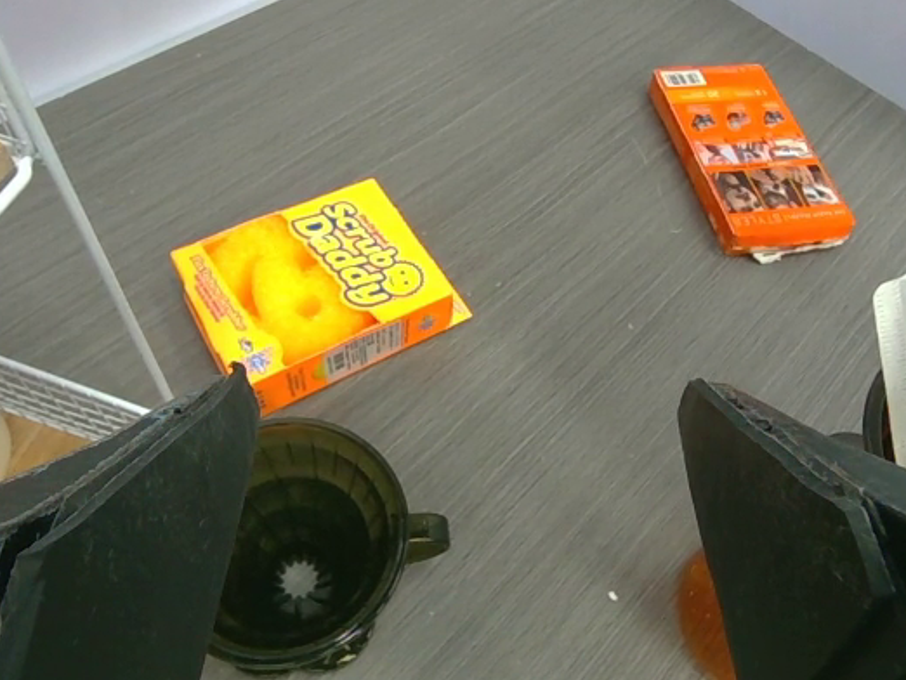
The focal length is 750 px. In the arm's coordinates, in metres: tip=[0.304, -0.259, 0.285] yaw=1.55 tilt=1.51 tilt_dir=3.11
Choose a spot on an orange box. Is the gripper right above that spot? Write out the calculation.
Orange box: at (316, 285)
Spot straight below the gripper: (419, 667)
Error right in the picture ≈ -0.071 m
Error up in the picture ≈ 0.195 m
Picture right, in the arm's axes = (cos(yaw), sin(yaw)) = (cos(1.55), sin(1.55)) = (0.021, 1.000)
Picture up, in the arm's axes = (-sin(yaw), cos(yaw)) = (-1.000, 0.021)
Move = error right * picture right + error up * picture up = -0.071 * (0.021, 1.000) + 0.195 * (-1.000, 0.021) = (-0.196, -0.067) m
New position = tip + move = (0.304, -0.259) + (-0.196, -0.067) = (0.108, -0.326) m
Distance to move = sqrt((-0.196)^2 + (-0.067)^2) = 0.207 m
Lined up (within 0.02 m)? 0.207 >= 0.02, so no
